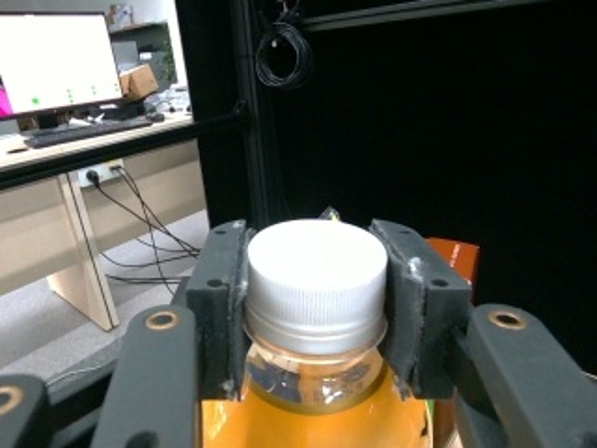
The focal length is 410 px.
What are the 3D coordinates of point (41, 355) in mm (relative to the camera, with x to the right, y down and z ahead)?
(-951, 488, 1442)

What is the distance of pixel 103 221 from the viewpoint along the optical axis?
1.437 m

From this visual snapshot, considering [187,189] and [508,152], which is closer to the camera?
[508,152]

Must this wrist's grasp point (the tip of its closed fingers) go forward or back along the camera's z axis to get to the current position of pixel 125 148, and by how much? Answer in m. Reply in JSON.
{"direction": "forward", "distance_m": 0.859}

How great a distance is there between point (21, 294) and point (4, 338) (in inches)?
13.59

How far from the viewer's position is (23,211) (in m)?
1.226

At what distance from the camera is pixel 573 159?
90.8cm

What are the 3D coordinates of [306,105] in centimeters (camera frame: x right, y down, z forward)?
(2.4, -36.1, 124.0)

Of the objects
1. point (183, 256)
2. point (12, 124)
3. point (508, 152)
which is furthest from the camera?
point (183, 256)

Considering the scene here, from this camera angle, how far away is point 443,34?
0.977 meters

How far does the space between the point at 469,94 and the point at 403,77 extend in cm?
16.8

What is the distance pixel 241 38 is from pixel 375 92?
432mm

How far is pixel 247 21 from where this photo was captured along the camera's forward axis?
1.153 metres

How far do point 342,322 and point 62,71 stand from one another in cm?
181.3

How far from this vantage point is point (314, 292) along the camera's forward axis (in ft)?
0.228

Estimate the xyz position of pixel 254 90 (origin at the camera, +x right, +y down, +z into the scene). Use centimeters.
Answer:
(-13.6, -40.8, 123.6)

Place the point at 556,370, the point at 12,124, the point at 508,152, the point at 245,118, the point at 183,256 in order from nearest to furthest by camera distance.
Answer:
the point at 556,370 < the point at 508,152 < the point at 245,118 < the point at 12,124 < the point at 183,256

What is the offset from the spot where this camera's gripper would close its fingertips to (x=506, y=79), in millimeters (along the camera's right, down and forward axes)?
(462, -332, 817)

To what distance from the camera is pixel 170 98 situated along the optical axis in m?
1.725

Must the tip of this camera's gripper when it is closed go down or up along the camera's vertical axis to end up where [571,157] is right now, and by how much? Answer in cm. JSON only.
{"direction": "up", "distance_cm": 15.2}

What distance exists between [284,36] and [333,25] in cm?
13.5

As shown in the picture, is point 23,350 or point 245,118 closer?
point 245,118

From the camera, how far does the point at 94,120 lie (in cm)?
167.4

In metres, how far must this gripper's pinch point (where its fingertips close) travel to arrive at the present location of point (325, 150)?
1.175

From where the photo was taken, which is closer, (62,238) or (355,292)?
(355,292)

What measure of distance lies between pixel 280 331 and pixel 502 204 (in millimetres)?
1072

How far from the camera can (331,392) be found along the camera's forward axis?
7.7cm
